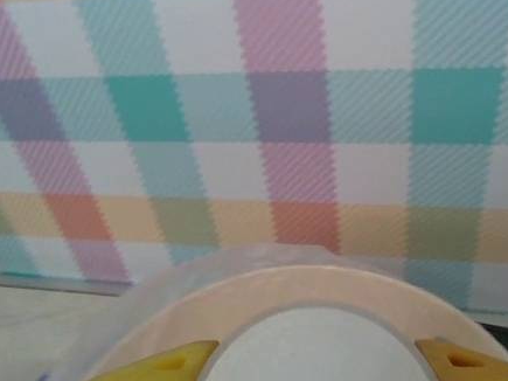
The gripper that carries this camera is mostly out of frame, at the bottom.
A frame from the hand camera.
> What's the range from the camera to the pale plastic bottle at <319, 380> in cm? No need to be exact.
It's roughly 6 centimeters from the lens.
